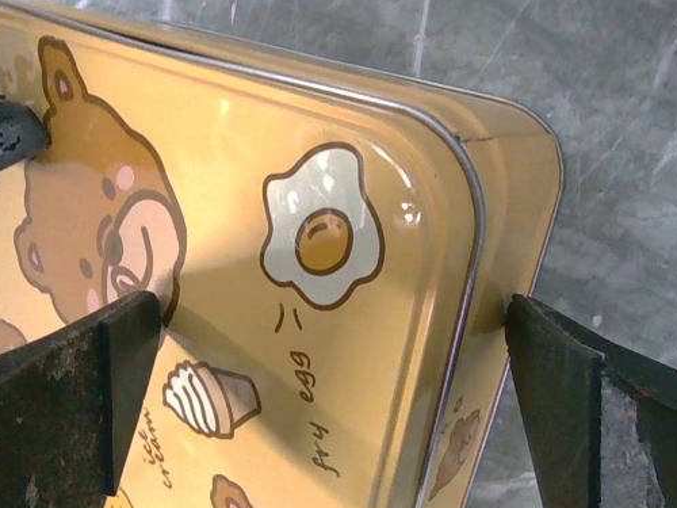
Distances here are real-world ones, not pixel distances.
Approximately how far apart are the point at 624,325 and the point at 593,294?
11 millimetres

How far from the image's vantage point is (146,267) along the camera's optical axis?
14.9 centimetres

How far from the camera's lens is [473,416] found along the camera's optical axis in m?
0.142

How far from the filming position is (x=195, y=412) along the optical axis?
0.493ft

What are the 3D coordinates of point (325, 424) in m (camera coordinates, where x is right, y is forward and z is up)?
(-0.003, 0.123, -0.035)

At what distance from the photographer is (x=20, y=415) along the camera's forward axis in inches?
3.55

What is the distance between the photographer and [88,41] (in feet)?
0.465

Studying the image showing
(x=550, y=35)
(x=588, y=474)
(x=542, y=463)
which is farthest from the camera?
(x=550, y=35)

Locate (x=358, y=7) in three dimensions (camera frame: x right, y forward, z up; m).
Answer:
(0.006, 0.175, 0.074)

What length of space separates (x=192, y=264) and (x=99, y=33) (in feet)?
0.205

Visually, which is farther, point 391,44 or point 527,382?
point 391,44

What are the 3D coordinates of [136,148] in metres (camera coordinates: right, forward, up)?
(-0.048, 0.141, 0.025)

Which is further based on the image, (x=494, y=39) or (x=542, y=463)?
(x=494, y=39)

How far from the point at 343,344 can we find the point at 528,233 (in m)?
0.052

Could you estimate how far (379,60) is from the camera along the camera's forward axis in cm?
17.4

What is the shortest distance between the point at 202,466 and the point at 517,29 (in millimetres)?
140

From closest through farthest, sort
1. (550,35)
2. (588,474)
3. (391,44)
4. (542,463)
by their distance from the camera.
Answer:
(588,474), (542,463), (550,35), (391,44)

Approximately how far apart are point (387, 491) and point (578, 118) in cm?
10.0

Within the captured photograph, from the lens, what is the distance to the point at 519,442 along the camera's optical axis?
0.562ft

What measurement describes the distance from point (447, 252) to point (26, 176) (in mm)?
134

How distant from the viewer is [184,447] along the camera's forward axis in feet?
0.514

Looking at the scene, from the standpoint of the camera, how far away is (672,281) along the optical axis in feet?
0.458

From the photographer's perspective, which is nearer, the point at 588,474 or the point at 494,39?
the point at 588,474
